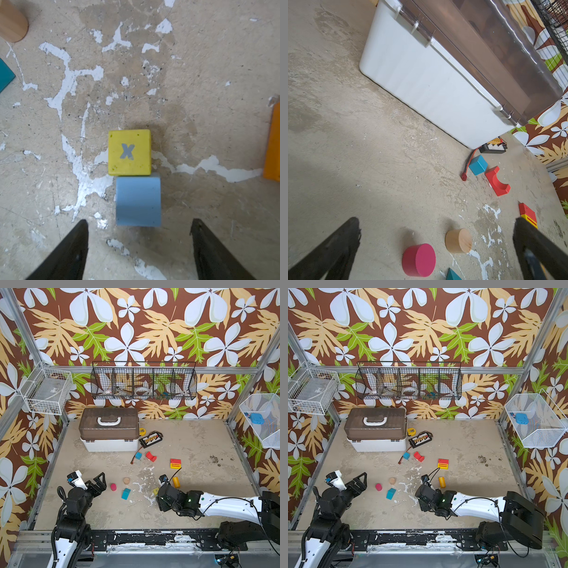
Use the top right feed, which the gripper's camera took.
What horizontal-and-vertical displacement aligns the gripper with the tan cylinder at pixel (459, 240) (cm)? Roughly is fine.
3 right / 14 down
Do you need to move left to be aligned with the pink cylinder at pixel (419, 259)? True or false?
true
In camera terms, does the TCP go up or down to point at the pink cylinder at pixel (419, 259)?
down
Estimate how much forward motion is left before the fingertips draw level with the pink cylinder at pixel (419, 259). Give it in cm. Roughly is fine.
4
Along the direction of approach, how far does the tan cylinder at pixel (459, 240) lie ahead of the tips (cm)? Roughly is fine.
8
